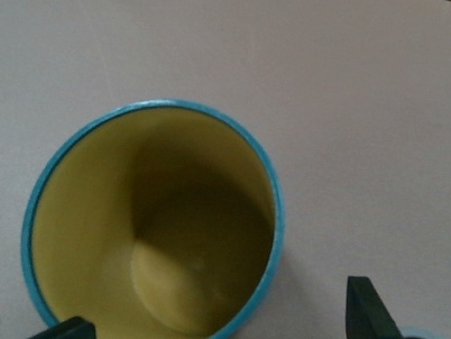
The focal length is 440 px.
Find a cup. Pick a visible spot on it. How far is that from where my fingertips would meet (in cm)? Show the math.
Where the fingertips would meet: at (219, 301), depth ≈ 16.4 cm
Cup: at (152, 234), depth ≈ 23.5 cm
Forward = object depth - fingertip depth = 23.5 - 16.4 = 7.1 cm
Right of the fingertips ≈ -4.1 cm
Down from the fingertips ≈ -1.0 cm
Distance = √(forward² + right² + down²) = √(7.1² + (-4.1)² + (-1.0)²) = 8.3 cm
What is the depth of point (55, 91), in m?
0.322
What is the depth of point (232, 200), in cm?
24.5
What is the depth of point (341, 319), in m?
0.207
